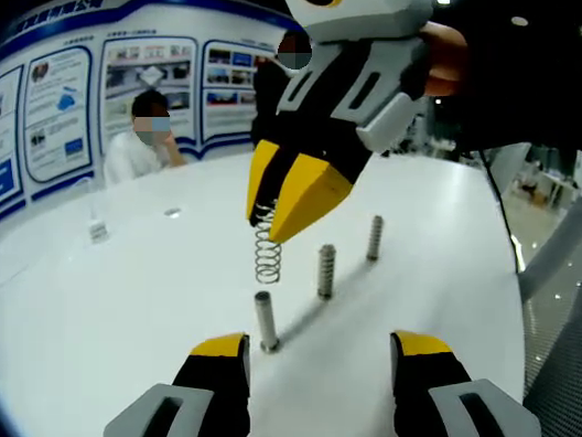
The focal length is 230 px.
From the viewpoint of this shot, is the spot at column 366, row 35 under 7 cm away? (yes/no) No
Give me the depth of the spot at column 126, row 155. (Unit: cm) About 89.9 cm.
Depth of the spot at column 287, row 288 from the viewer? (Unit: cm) Close to 24.0 cm.
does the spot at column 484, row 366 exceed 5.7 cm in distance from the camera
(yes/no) Yes
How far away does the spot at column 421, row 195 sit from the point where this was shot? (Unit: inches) Around 21.5 in.
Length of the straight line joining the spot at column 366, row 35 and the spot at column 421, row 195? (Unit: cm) Looks like 54.4 cm.
